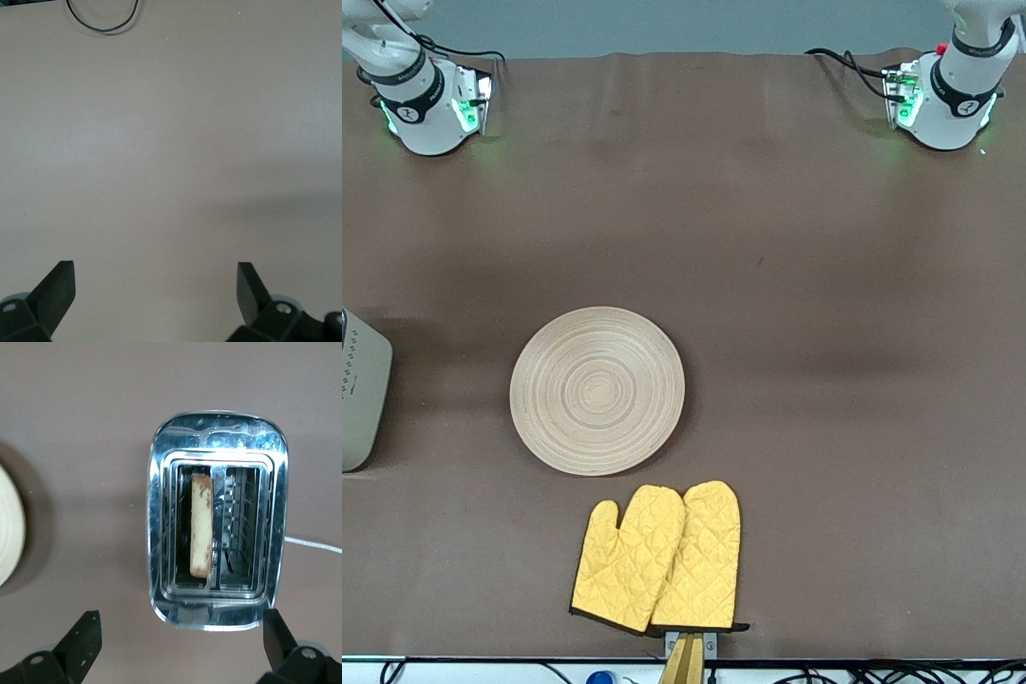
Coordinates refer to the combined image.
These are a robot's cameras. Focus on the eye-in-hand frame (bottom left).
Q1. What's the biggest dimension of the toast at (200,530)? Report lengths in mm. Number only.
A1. 105

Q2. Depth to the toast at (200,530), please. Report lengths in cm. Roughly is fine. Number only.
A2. 26

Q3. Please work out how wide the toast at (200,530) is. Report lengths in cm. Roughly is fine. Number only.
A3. 2

